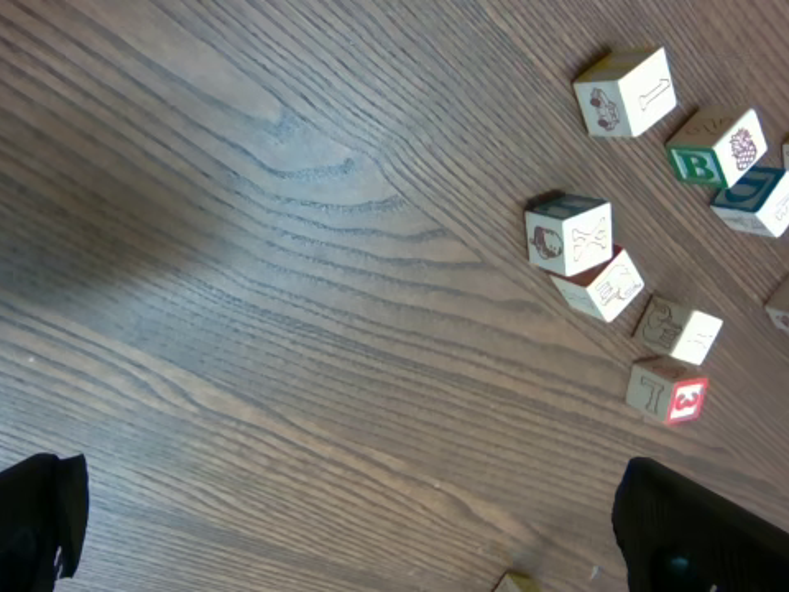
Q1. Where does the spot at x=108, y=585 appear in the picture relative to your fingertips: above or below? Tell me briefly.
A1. The spot at x=108, y=585 appears below the fingertips in the picture.

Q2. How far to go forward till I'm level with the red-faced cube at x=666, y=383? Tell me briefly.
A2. Approximately 20.6 cm.

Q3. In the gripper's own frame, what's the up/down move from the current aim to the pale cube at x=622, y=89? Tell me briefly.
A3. 5.0 cm up.

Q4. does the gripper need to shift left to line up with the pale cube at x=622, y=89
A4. No

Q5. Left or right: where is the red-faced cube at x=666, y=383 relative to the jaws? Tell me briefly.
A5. My answer: right.

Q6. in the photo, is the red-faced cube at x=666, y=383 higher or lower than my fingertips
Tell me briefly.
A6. In the photo, the red-faced cube at x=666, y=383 appears higher than the fingertips.

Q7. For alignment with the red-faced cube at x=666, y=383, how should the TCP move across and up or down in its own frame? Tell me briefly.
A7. Shift 21.2 cm right and 12.4 cm down.

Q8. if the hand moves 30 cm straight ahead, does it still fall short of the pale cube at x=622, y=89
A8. No

